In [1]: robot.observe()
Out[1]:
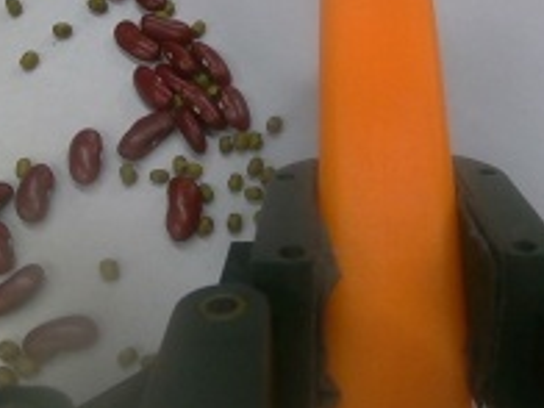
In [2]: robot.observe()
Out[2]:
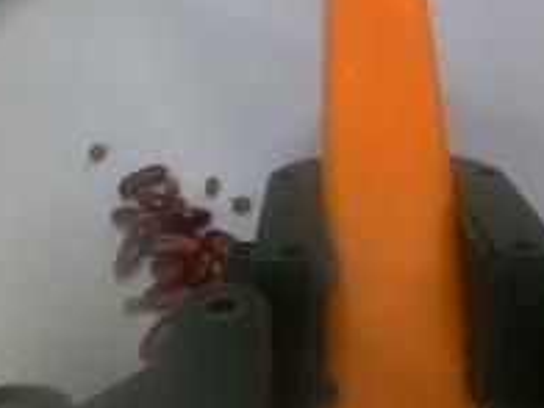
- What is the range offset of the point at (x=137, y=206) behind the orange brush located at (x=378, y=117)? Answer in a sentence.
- The depth of the point at (x=137, y=206) minus the depth of the orange brush located at (x=378, y=117) comes out to 11.2 cm.
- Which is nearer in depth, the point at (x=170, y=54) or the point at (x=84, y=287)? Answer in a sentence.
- Of the point at (x=170, y=54) and the point at (x=84, y=287), the lower depth value goes to the point at (x=84, y=287).
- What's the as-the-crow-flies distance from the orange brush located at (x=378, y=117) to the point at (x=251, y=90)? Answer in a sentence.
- The actual distance between the orange brush located at (x=378, y=117) and the point at (x=251, y=90) is close to 14.0 cm.
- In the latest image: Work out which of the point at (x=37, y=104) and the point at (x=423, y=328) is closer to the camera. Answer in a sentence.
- Of the point at (x=37, y=104) and the point at (x=423, y=328), the camera is closer to the point at (x=423, y=328).
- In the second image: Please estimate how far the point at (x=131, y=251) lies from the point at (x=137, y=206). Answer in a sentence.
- As the crow flies, the point at (x=131, y=251) to the point at (x=137, y=206) is 1.6 cm.
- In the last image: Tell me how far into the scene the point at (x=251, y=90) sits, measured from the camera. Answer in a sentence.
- Measured from the camera, the point at (x=251, y=90) is 21.4 cm away.
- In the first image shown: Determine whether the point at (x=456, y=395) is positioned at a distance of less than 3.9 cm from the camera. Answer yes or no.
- No
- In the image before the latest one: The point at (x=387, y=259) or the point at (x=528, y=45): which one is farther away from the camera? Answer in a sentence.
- Comparing the point at (x=387, y=259) with the point at (x=528, y=45), the object at greater depth is the point at (x=528, y=45).
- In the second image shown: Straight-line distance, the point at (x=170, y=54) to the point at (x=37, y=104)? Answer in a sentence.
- The estimated distance from the point at (x=37, y=104) to the point at (x=170, y=54) is 5.0 cm.
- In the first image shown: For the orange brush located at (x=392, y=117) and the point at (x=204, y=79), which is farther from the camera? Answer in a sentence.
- As for the orange brush located at (x=392, y=117) and the point at (x=204, y=79), the farther away is the point at (x=204, y=79).
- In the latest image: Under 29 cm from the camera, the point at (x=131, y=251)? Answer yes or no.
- Yes
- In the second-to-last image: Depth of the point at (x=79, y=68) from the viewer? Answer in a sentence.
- From the lens, the point at (x=79, y=68) is about 18.1 cm away.
